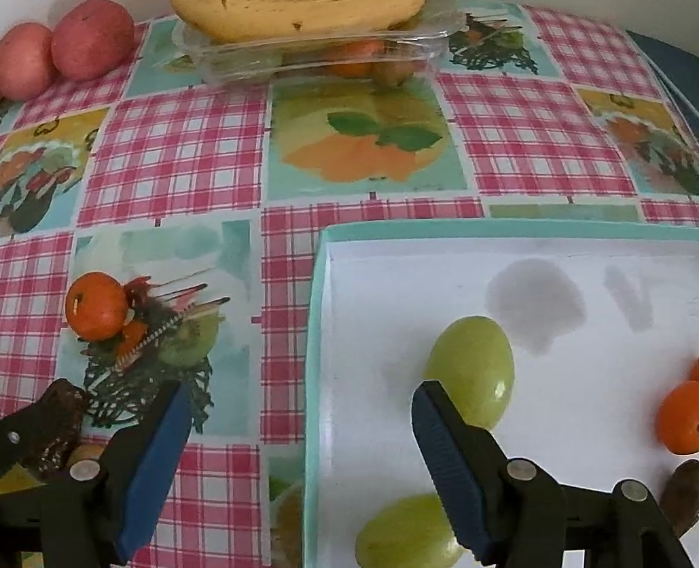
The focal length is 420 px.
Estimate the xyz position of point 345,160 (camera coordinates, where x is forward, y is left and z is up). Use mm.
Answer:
(235, 1, 72)

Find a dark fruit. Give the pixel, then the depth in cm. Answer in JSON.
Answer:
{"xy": [63, 410], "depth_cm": 16.3}

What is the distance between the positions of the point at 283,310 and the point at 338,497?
0.311 ft

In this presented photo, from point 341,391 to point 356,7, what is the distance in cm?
21.9

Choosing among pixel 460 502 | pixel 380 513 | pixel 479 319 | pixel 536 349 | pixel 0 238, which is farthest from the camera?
pixel 0 238

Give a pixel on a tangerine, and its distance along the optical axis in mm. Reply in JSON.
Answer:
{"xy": [96, 306], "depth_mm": 178}

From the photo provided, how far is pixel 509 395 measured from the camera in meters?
0.158

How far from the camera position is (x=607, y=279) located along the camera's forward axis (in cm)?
20.9

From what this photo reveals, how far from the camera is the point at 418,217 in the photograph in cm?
22.0

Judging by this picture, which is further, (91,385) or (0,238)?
(0,238)

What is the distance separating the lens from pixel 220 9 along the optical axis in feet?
0.659

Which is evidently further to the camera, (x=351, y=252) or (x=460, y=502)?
(x=351, y=252)

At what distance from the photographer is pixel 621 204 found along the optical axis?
226 millimetres

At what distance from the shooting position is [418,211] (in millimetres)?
221

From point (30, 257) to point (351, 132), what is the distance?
22.6 centimetres

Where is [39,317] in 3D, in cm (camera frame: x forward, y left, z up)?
(20.1, 18.6, -2.1)

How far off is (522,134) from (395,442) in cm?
20.6

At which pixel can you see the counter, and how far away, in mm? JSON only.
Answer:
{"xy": [177, 153], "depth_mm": 240}

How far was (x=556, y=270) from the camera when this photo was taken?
211 millimetres

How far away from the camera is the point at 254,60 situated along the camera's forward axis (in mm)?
223
